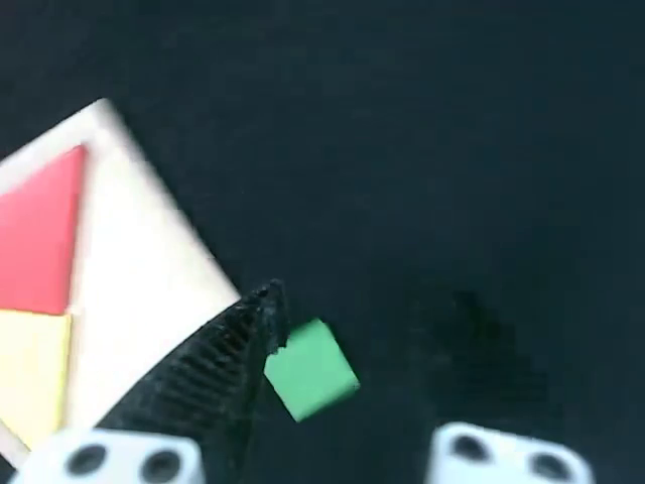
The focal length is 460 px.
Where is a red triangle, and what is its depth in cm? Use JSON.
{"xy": [38, 211], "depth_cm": 19.7}
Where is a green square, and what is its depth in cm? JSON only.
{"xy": [309, 373], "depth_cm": 22.3}
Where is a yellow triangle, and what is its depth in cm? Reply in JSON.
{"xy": [34, 340], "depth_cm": 20.6}
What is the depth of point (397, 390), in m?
0.242
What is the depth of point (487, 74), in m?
0.225
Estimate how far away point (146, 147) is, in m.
0.204
